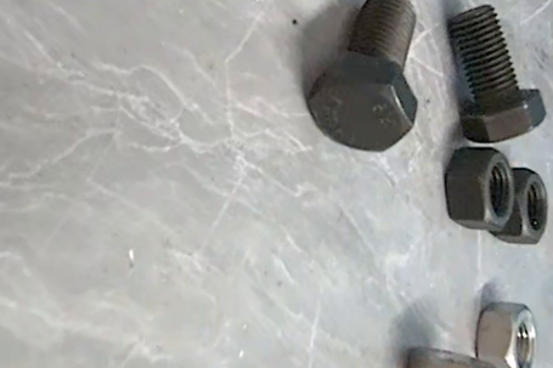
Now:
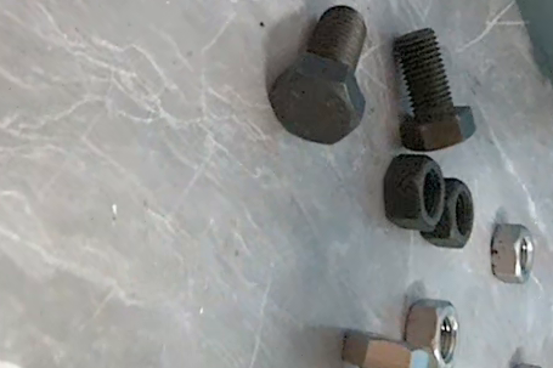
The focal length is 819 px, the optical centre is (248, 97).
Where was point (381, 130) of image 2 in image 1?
[438, 123]
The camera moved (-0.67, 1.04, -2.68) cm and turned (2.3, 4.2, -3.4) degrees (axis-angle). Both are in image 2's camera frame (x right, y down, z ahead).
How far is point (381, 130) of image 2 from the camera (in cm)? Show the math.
Match in image 1: (438, 123)
Lens distortion: small
With the camera's turn undone = (438, 123) rotated by (-2.3, -4.2, 3.4) degrees = (373, 165)
Shift in y = 165 − 130 = 35 px
Pixels from centre = 165 − 97 = 68 px
Depth = (focal length × move down − pixels from centre × move ahead) / shift = (819 × 1.04 − 68 × (-2.68)) / 35 = (851.76 − (-182.24)) / 35 = 1034 / 35 = 29.5 cm
